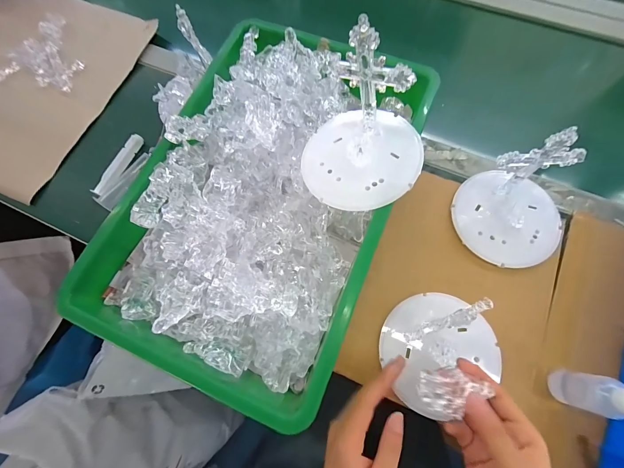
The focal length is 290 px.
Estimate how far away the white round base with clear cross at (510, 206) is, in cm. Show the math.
Edges: (450, 210), (586, 154)
Real span ≈ 16.4 cm
Apparent span = √((586 - 450)² + (210 - 154)²) = 147 px
Distance from the camera = focal length × real span / apparent span = 290 × 16.4 / 147 = 32.4 cm
